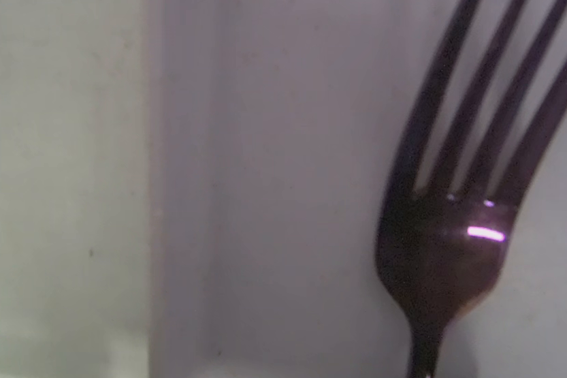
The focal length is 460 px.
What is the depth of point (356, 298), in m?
0.09
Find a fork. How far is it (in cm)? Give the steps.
Position in the image: (444, 229)
Edge pixels: (380, 209), (504, 263)
Span in the image = sqrt((504 - 380)**2 + (263 - 209)**2) = 135 px
True span ~ 2.3 cm
Distance from the camera = focal length * true span / span in the image = 460 * 2.3 / 135 = 7.8 cm
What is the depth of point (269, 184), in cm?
7.8
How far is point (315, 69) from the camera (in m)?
0.07
